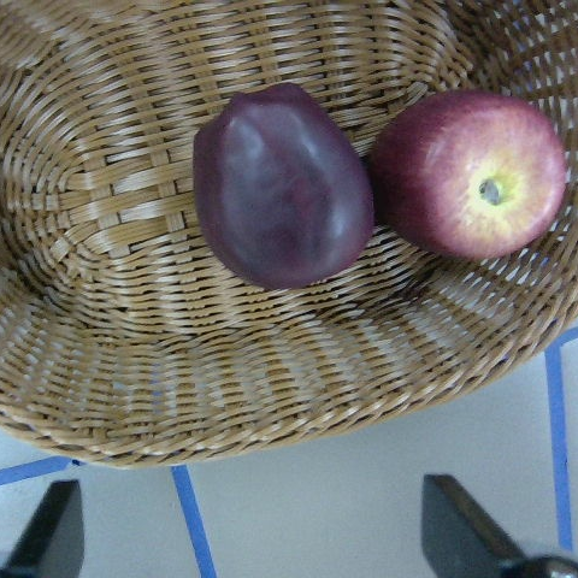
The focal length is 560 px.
Input: from the fingertips, is the apple at pixel x=467, y=165 under 10 in away
Output: yes
